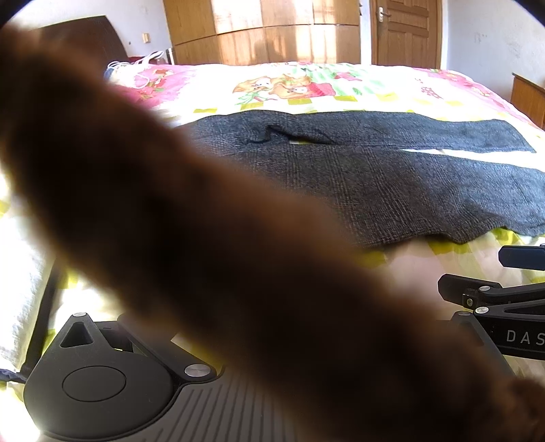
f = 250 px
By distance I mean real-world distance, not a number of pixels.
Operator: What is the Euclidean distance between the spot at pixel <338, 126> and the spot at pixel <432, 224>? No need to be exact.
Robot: about 21 cm
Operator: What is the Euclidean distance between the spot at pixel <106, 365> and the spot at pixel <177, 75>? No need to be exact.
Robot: about 122 cm
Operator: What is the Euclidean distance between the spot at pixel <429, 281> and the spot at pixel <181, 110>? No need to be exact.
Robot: about 66 cm
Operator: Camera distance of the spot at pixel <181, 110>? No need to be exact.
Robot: about 58 cm
